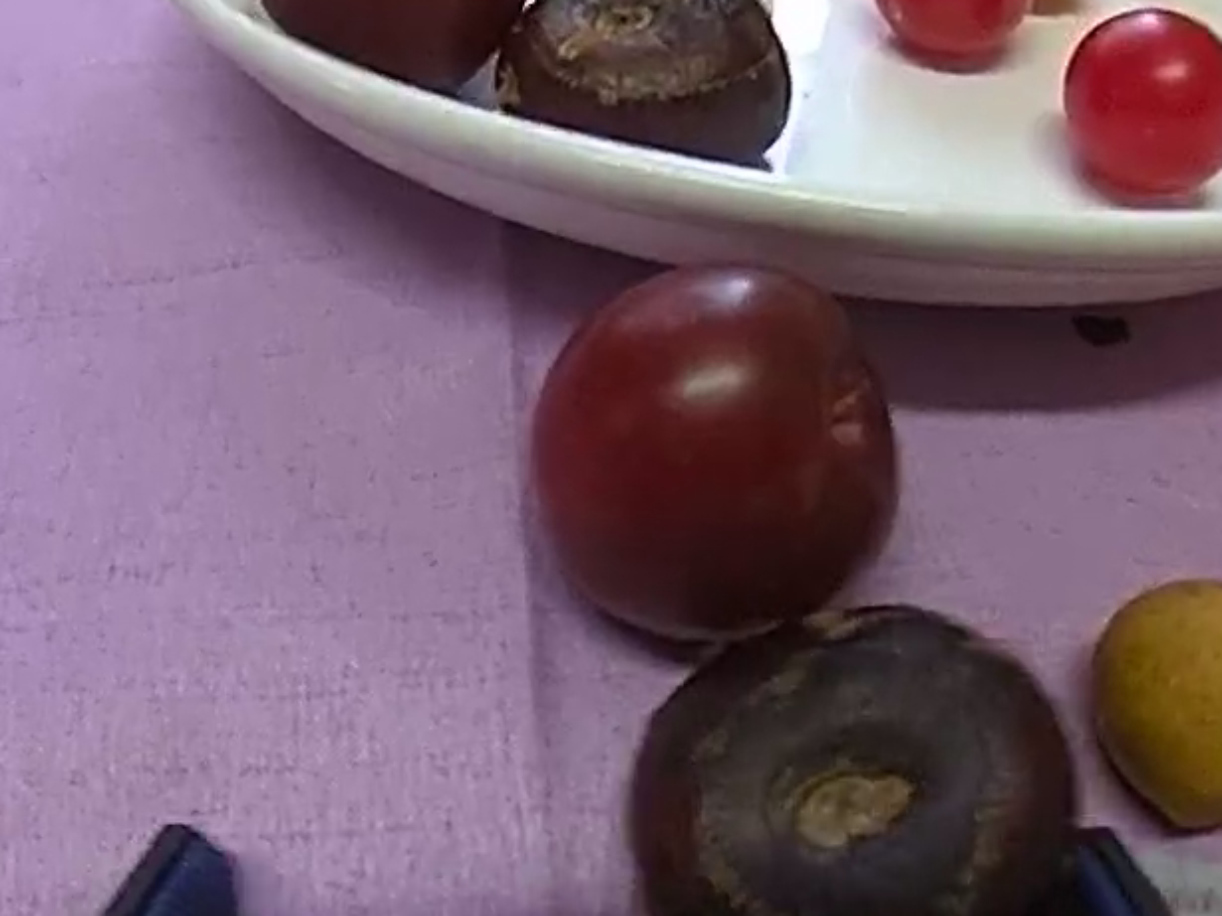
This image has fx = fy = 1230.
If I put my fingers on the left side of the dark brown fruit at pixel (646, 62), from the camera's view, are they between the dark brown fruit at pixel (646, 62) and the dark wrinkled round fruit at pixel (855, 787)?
no
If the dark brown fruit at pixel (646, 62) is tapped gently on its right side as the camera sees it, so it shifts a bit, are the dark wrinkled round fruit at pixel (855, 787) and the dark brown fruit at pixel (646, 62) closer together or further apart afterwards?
further apart
